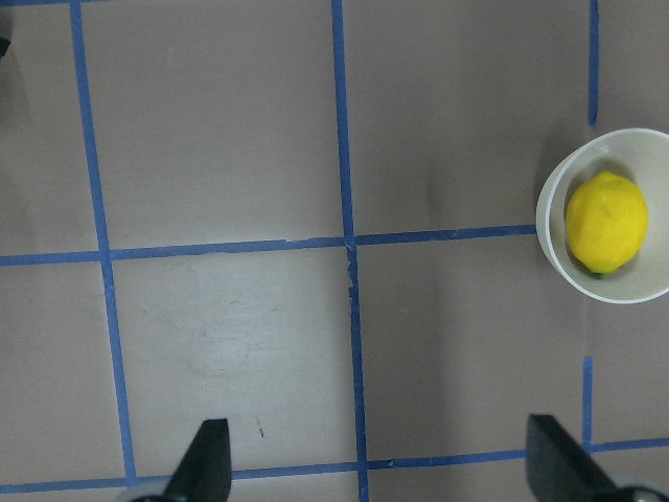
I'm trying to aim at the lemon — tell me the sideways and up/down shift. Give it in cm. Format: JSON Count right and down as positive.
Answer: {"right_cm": 22.3, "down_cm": -6.3}
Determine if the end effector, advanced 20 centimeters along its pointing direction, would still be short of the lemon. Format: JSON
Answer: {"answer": true}
